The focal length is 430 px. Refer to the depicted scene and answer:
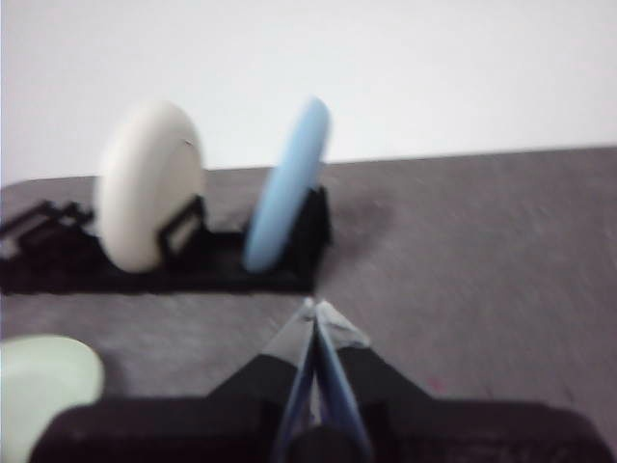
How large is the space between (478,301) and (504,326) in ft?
0.12

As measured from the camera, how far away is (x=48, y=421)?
35.0 cm

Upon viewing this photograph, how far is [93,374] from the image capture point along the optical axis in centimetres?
36.4

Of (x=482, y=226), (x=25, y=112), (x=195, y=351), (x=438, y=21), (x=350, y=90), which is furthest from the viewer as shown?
(x=25, y=112)

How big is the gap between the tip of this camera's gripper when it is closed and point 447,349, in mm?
260

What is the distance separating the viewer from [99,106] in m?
0.83

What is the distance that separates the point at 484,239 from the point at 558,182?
18.7 centimetres

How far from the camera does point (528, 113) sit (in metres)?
0.69

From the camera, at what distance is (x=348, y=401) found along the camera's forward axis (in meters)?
0.08

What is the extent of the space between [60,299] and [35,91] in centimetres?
53.7

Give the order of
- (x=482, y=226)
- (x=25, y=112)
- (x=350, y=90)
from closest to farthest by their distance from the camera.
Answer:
(x=482, y=226) → (x=350, y=90) → (x=25, y=112)

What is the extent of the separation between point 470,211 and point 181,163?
361mm

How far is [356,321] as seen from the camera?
405 millimetres

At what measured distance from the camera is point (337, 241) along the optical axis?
1.779 ft

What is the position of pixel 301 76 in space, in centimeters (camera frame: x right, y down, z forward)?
(-2.5, -25.9, 73.3)

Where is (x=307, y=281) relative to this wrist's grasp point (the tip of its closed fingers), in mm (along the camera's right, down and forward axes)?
(-9, 27, 314)

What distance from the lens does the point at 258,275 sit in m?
0.46

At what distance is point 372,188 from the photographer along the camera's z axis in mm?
676

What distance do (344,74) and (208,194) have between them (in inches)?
12.00

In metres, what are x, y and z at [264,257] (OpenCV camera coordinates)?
(-0.050, 0.026, 0.422)

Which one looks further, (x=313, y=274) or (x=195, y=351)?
(x=313, y=274)

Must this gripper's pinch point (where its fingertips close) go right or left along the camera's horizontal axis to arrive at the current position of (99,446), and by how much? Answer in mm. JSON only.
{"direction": "left", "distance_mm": 26}

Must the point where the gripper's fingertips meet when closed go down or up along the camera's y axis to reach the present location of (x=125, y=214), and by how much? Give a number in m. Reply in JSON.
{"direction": "up", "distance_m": 0.041}

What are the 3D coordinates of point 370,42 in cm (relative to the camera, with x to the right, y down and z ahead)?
(8.6, -29.6, 68.8)

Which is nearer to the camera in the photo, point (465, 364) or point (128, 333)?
point (465, 364)

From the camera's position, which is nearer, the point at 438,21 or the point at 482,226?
the point at 482,226

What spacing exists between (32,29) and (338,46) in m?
0.56
